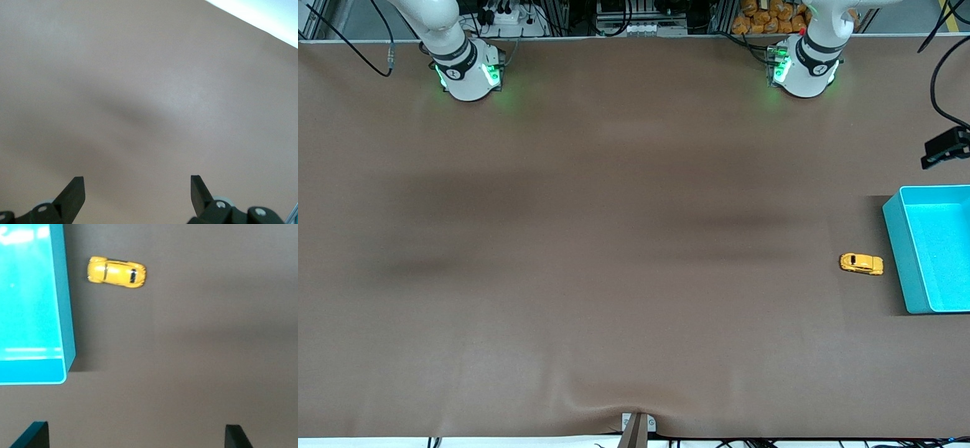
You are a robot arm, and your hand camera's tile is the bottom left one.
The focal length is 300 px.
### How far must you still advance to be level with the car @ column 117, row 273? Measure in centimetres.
38

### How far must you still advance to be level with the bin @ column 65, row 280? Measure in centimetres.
40

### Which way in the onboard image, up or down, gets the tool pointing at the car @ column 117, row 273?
up

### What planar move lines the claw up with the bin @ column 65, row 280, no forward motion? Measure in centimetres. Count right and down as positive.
(-16, -12)

